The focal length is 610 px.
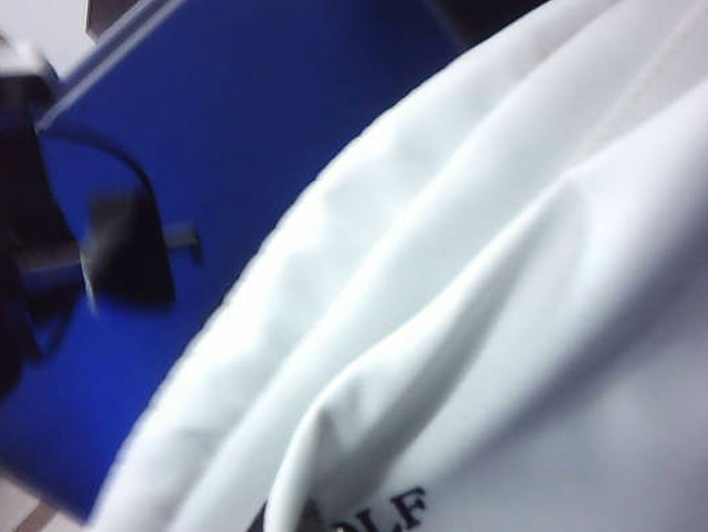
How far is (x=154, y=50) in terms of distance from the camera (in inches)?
19.50

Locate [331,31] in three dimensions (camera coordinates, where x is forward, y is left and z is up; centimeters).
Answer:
(55.8, 2.1, 21.2)

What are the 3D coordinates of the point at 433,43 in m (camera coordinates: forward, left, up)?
(0.602, -0.078, 0.217)

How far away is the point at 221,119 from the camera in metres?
0.532

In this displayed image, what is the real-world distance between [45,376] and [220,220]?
193 millimetres

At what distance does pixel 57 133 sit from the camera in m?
0.475

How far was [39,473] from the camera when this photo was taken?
516 millimetres

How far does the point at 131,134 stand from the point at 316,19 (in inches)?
7.57

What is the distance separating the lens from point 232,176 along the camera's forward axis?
21.49 inches

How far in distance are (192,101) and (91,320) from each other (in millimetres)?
202

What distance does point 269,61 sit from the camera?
54.0cm

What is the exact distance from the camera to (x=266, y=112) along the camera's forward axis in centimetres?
54.8

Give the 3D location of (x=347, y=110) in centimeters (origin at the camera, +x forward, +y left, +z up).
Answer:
(58.1, 0.6, 14.8)

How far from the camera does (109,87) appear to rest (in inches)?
19.11

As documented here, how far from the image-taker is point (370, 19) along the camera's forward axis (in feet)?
1.869

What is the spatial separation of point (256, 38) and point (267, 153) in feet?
0.320

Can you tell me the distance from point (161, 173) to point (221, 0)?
5.98 inches

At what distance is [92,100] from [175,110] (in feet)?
0.213
